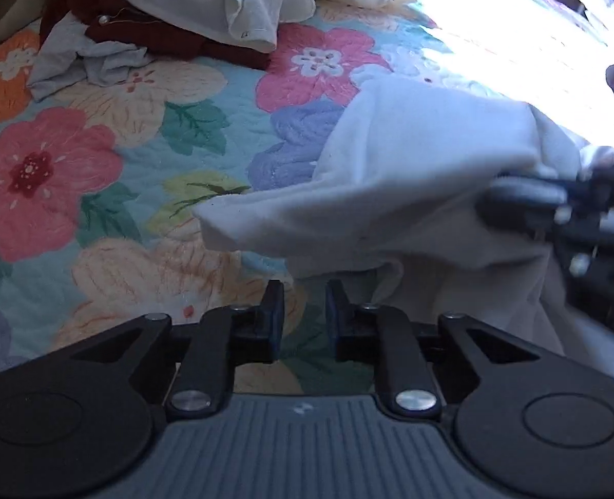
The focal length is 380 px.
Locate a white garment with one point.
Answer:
(398, 190)

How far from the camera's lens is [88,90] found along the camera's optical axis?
1.000 ft

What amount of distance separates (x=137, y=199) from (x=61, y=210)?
6.1cm

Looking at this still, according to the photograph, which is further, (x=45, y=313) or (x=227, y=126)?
(x=227, y=126)

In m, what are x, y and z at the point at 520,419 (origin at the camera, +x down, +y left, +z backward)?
(0.030, -0.036, -0.054)

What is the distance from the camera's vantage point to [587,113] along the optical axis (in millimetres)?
420

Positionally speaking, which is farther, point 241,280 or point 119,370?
point 241,280

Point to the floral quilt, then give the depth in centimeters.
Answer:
(38, 190), 24.1 centimeters

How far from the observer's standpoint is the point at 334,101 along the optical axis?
13.04 inches

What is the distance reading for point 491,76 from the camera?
16.06 inches

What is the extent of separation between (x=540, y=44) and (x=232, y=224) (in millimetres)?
668

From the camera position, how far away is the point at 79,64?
0.310 m

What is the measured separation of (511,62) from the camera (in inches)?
17.60

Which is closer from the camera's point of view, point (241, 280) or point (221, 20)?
point (241, 280)

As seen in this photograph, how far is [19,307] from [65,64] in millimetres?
249

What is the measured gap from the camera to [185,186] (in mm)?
264

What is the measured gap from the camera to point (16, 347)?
18.0cm

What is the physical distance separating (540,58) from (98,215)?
64.3 cm

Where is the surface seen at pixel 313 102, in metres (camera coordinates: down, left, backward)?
(-0.132, -0.007, -0.327)
